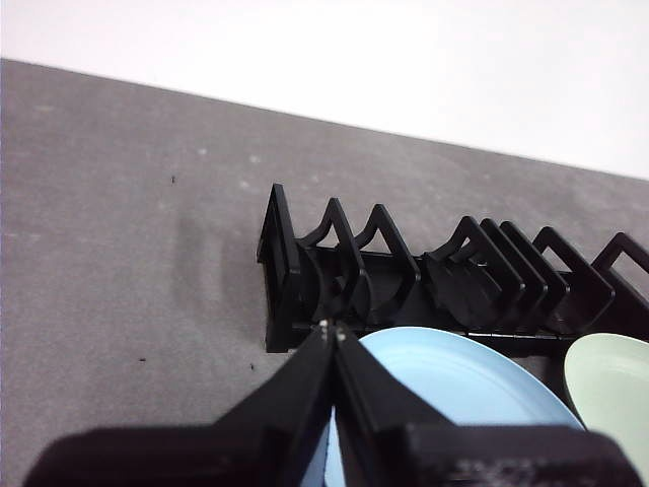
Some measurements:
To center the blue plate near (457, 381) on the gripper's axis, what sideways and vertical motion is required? right by 100 millimetres, then down by 163 millimetres
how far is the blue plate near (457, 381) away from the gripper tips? approx 280 millimetres
